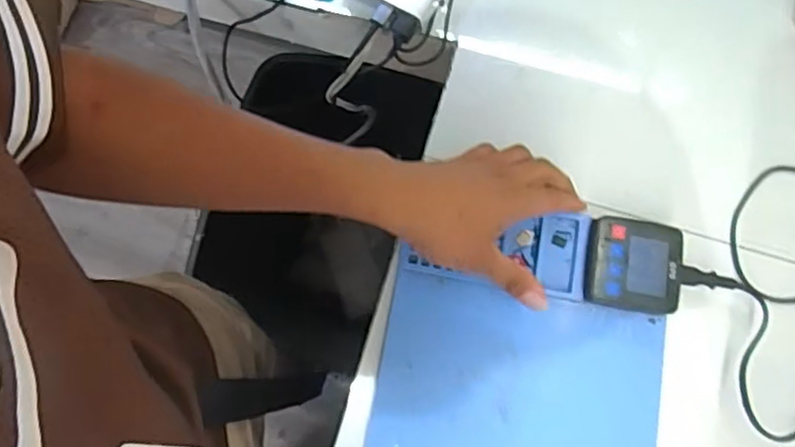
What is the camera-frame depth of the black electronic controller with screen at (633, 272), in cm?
50.2
